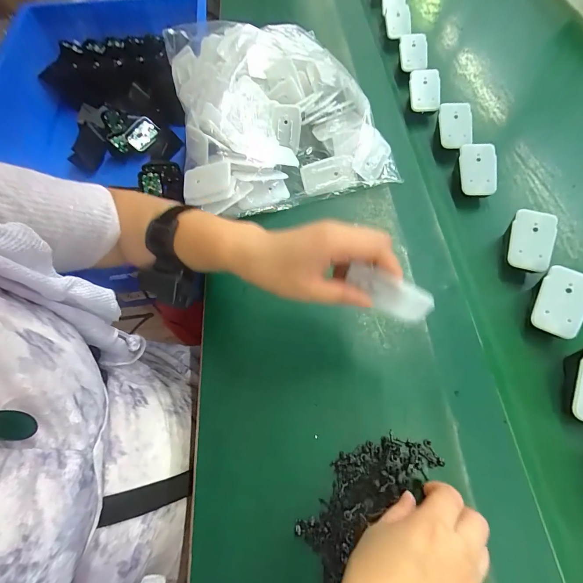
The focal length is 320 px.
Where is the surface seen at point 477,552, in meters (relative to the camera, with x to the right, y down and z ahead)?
(0.123, 0.174, 0.210)

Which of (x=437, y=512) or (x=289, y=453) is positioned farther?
(x=289, y=453)

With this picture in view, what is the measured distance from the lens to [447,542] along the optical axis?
202mm

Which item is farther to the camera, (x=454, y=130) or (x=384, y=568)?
(x=454, y=130)

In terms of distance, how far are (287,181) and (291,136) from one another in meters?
0.091

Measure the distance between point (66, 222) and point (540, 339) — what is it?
46.9 centimetres

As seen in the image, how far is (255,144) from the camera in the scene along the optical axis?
1.373 feet

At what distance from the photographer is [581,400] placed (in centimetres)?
28.2

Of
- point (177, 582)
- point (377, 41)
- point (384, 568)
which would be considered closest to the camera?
point (384, 568)

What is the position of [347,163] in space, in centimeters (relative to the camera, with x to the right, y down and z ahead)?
(7.4, -16.8, 41.7)

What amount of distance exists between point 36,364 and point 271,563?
0.327 m

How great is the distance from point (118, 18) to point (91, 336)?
0.714m

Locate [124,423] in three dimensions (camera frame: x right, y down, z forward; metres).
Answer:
(-0.165, 0.130, 0.312)

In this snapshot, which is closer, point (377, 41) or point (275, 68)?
point (275, 68)

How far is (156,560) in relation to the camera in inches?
11.75

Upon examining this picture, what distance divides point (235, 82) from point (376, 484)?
50.5cm

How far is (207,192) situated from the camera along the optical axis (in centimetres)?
40.5

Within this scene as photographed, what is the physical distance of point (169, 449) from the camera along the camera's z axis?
1.083ft

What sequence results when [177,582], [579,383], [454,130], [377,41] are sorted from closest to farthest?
1. [579,383]
2. [177,582]
3. [454,130]
4. [377,41]

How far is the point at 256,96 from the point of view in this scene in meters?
0.440

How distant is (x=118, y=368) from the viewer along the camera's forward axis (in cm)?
36.6

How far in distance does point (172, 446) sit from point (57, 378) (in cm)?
16.4

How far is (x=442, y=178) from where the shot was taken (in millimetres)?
452
